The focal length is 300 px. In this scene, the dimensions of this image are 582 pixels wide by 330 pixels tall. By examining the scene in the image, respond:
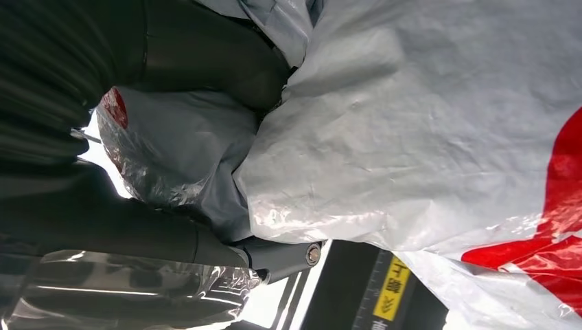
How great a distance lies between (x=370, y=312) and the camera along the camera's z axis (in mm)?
296

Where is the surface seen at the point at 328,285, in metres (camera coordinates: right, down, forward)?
(0.039, 0.118, 0.300)

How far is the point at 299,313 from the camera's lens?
0.988 ft

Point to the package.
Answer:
(438, 138)

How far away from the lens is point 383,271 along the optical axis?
0.987 ft

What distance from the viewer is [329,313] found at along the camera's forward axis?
29.6 cm

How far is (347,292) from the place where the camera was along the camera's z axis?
0.299 m

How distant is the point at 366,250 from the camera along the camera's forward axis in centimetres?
30.3

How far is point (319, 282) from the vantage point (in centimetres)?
30.0

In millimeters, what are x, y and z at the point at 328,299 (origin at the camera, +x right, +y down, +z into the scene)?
(39, 132, 298)

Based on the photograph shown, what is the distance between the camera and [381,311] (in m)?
0.297
